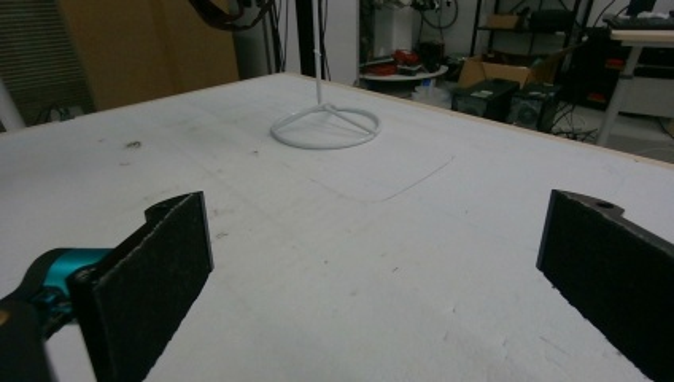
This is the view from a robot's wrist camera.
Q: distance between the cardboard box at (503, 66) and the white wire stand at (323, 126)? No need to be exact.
Approximately 2238 millimeters
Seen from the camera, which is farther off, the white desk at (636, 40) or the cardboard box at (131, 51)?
The cardboard box
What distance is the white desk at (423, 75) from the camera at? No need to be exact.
Approximately 2659 millimeters
